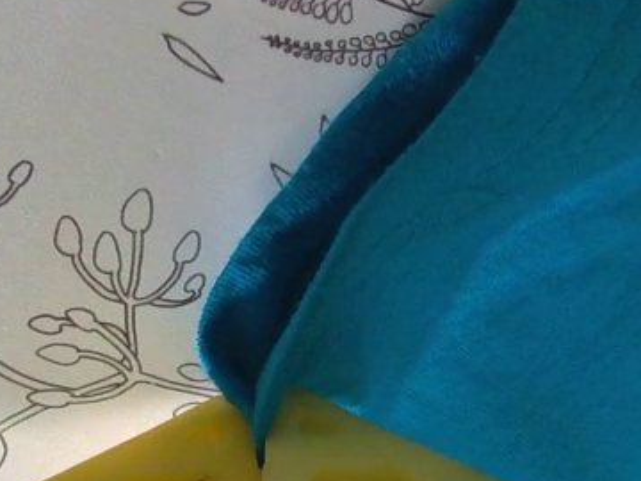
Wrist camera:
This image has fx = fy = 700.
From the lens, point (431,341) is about 10.6 centimetres away.
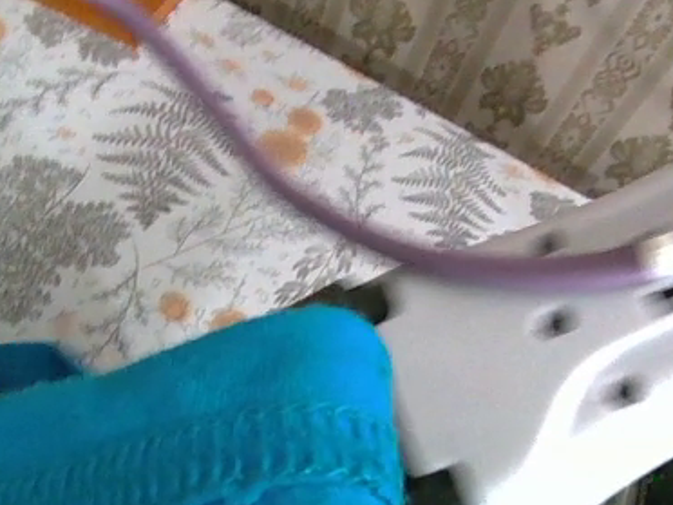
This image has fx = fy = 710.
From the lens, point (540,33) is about 62.6 centimetres away.
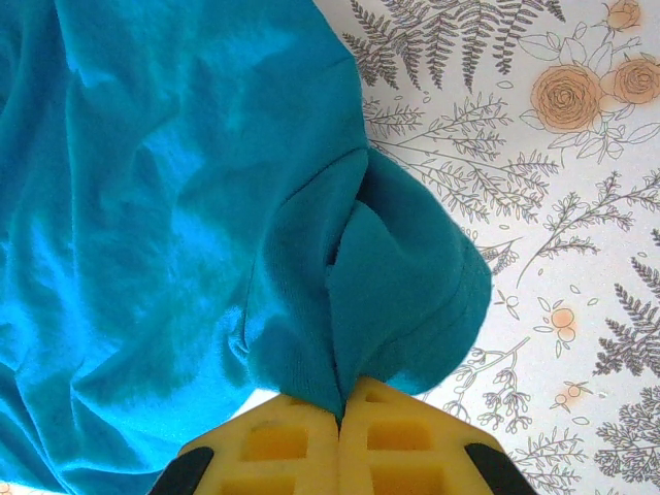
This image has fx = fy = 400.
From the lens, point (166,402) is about 19.9 centimetres away.
